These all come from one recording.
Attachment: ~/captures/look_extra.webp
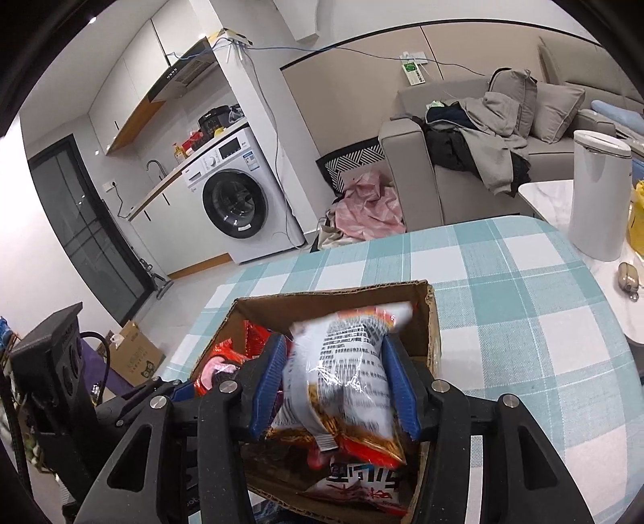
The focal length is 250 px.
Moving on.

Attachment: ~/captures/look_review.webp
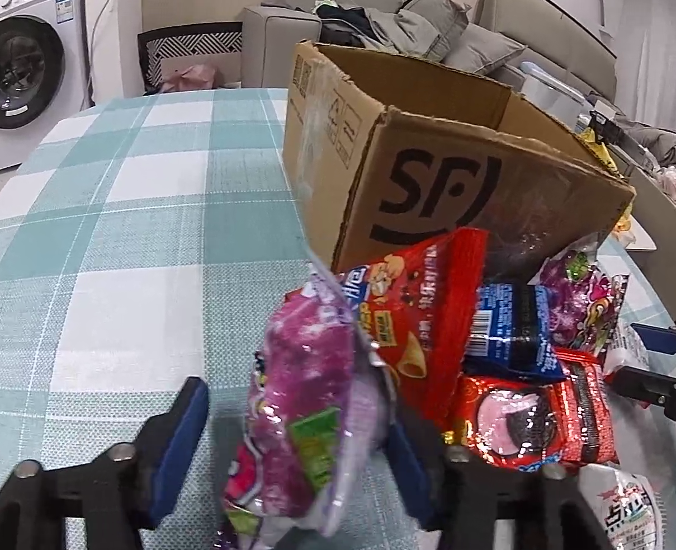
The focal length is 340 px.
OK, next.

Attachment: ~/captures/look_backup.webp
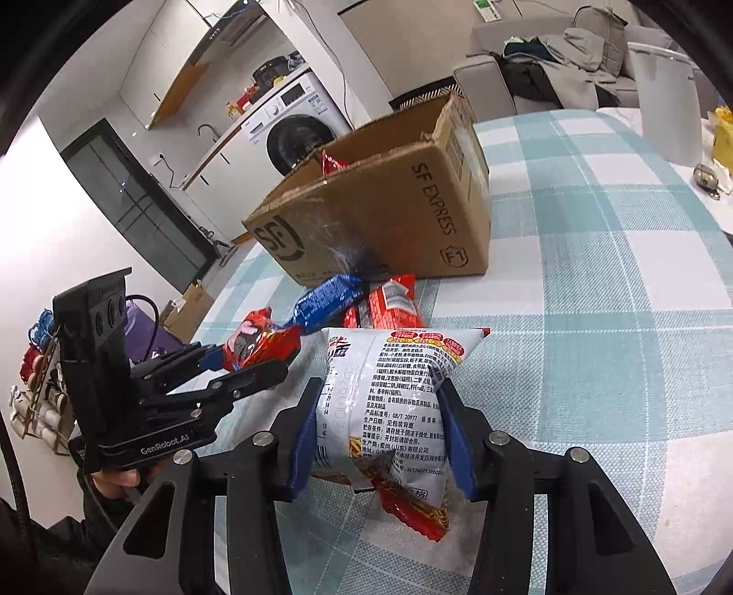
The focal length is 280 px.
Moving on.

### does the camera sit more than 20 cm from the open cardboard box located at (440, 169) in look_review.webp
No

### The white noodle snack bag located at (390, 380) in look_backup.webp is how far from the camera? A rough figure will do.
Roughly 10 cm.

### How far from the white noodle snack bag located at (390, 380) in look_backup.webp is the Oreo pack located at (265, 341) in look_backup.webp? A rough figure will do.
I get 12 cm.

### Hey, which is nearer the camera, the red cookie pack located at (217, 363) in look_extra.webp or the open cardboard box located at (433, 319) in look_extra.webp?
I'd say the open cardboard box.

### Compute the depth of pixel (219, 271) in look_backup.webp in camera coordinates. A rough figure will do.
Somewhere near 234 cm.

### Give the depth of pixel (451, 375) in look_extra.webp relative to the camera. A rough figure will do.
Close to 20 cm.

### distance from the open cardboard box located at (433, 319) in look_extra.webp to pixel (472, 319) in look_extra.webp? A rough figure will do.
13 cm or so.

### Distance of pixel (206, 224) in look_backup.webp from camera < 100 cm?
No

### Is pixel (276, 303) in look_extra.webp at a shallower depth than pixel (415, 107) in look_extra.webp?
Yes

